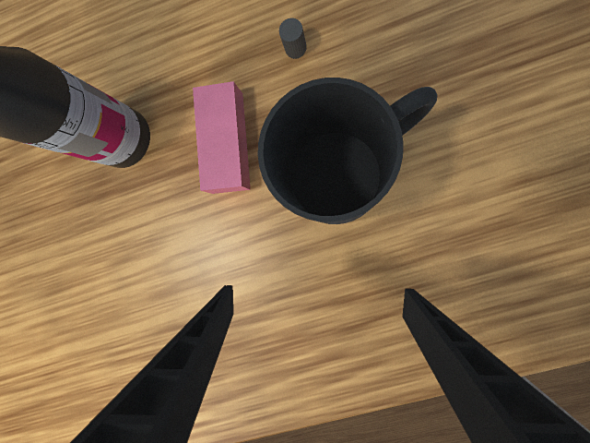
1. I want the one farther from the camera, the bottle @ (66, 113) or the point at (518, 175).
point at (518, 175)
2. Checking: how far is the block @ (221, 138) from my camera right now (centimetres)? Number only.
26.2
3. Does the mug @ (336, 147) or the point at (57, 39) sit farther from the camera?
point at (57, 39)
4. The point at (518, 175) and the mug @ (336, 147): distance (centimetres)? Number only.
13.5
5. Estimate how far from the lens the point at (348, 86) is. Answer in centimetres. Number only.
17.7
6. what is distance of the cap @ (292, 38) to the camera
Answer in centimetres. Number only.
25.3
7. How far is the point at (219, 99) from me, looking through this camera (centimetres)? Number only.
26.3
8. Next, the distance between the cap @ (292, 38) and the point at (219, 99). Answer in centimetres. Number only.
7.0
